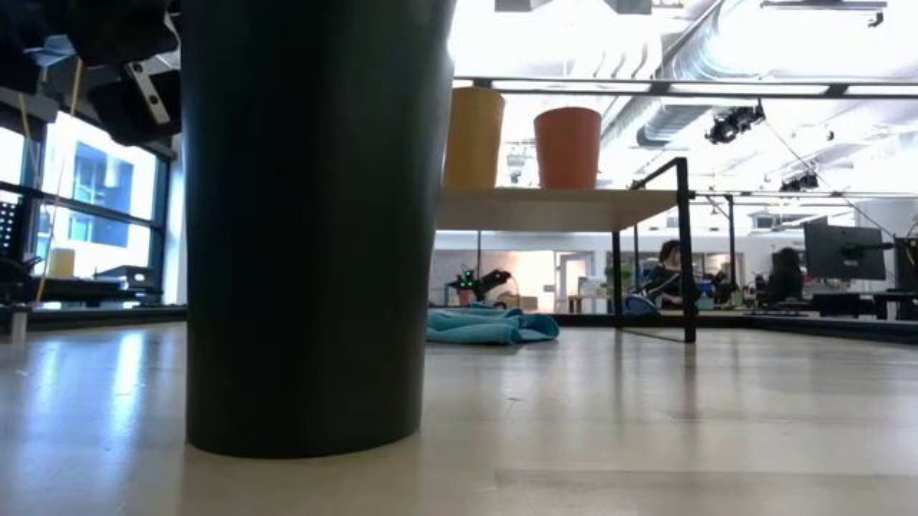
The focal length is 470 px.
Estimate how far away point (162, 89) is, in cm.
32.6
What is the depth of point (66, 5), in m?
0.27
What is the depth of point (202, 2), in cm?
34.4
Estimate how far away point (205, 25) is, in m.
0.36
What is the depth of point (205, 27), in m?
0.36
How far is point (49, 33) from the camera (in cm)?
27.7
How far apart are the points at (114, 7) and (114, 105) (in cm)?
5.9
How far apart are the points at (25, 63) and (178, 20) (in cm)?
11.1
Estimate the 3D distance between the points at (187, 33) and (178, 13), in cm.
1.4
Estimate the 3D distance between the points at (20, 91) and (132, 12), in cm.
16.0
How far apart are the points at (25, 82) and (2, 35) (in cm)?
4.9
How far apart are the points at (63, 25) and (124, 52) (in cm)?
3.9
